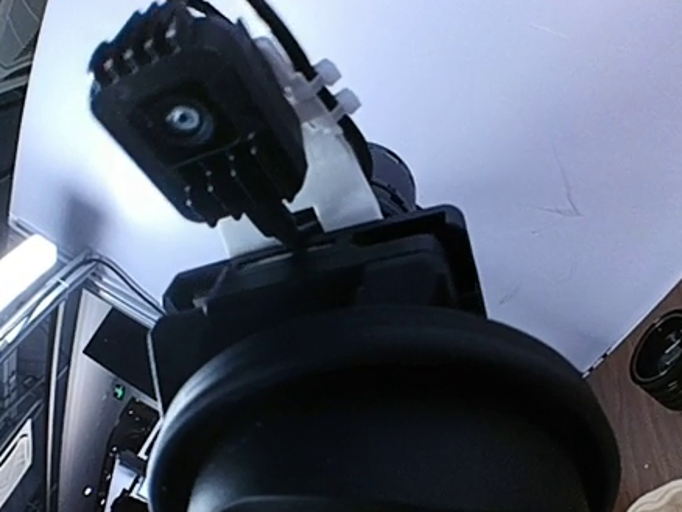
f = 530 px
Q1. Which would the camera see as farther away: point [309, 312] or point [372, 355]?
A1. Point [309, 312]

Q2. Estimate how far from the lens point [318, 442] is. [inches]
A2. Around 3 in

Q3. I'm trying to tell which is farther from the camera, point [354, 445] or point [25, 363].
A3. Point [25, 363]

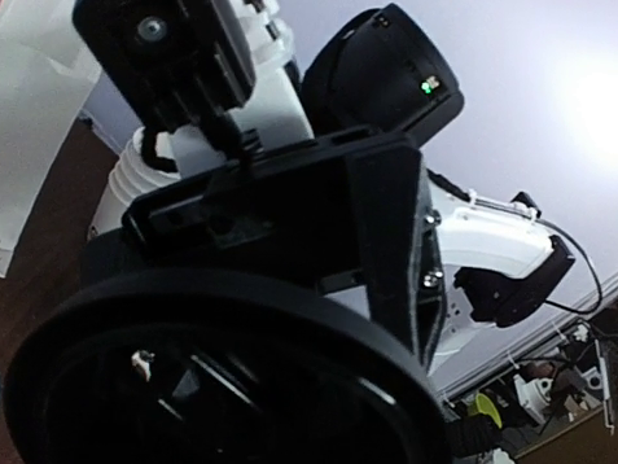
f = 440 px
Q4. Which would the camera see as farther away: point [227, 223] or point [605, 388]?
A4. Point [605, 388]

Q5. Estimate how far from the lens point [49, 420] is. [inches]
A5. Around 3 in

Q6. I'm trying to tell which is farther from the camera, point [582, 462] or point [496, 97].
A6. Point [582, 462]

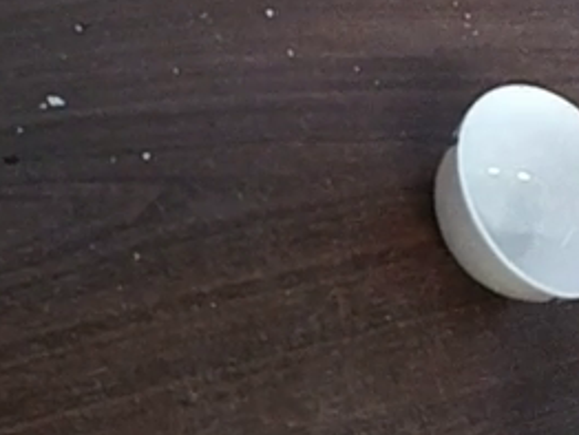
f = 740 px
Q7. Which would the camera see as farther away: point [323, 433] or point [573, 193]?
A7. Point [573, 193]

Q8. Estimate how far from the lens point [321, 325] is. [inches]
A8. Around 14 in

Q9. I'm trying to tell which is farther from the camera, point [180, 248] or point [283, 1].
A9. Point [283, 1]

